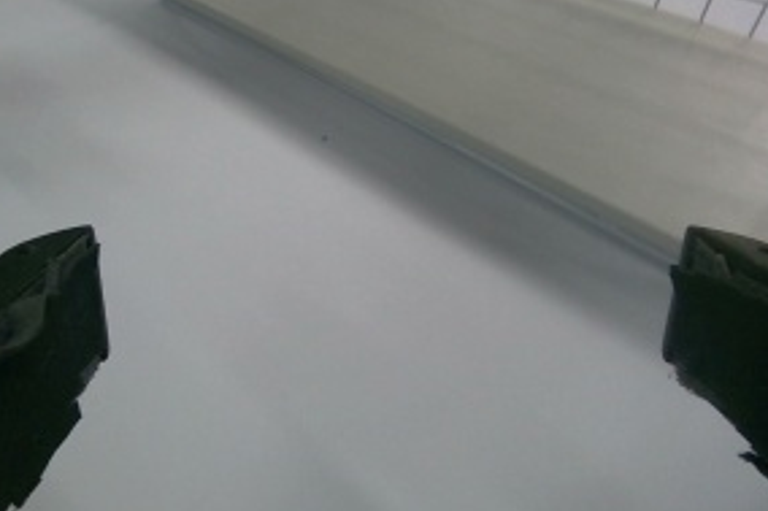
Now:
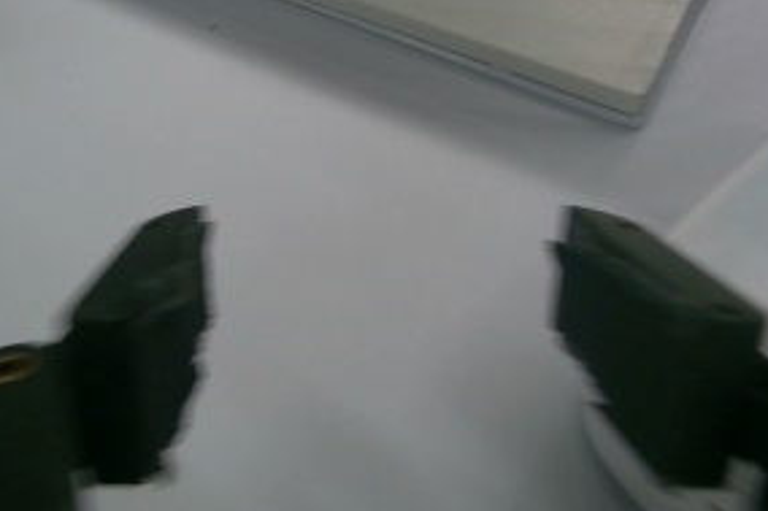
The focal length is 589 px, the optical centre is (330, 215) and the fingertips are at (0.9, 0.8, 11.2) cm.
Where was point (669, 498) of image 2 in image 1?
out of view
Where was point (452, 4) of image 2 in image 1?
[565, 148]
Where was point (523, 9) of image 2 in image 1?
[636, 162]
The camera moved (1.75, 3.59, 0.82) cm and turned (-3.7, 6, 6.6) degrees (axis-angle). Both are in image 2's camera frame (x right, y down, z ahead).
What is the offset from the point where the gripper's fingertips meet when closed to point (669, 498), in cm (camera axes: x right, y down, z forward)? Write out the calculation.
Match in image 1: out of view, so can't triangulate
Depth by eye: about 13.6 cm
Right of the camera = (x - centre x) * depth / focal length = (669 - 330) * 13.6 / 589 = 7.8 cm
Down from the camera = (y - centre y) * depth / focal length = (498 - 215) * 13.6 / 589 = 6.5 cm
From the fingertips = (right, down, depth) - fingertips = (7.8, 6.5, 13.6) - (0.9, 0.8, 11.2) = (6.9, 5.7, 2.4) cm
Would the fingertips close on that exact spot? no
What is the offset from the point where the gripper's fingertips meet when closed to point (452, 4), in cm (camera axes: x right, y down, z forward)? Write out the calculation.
Match in image 1: (565, 148)
Lens distortion: small
With the camera's turn undone = (565, 148) rotated by (3.7, -6, -6.6) degrees = (487, 90)
Shift in y = 90 - 4 = 86 px
Pixels from centre = 90 - 215 = -125 px
Depth = (focal length * move down - pixels from centre * move ahead) / shift = (589 * 3.59 - (-125) * 0.82) / 86 = (2114.51 - (-102.5)) / 86 = 2217.01 / 86 = 25.8 cm
Right of the camera = (x - centre x) * depth / focal length = (452 - 330) * 25.8 / 589 = 5.3 cm
Down from the camera = (y - centre y) * depth / focal length = (4 - 215) * 25.8 / 589 = -9.2 cm
From the fingertips = (right, down, depth) - fingertips = (5.3, -9.2, 25.8) - (0.9, 0.8, 11.2) = (4.4, -10.0, 14.6) cm
Would the fingertips close on that exact spot? no
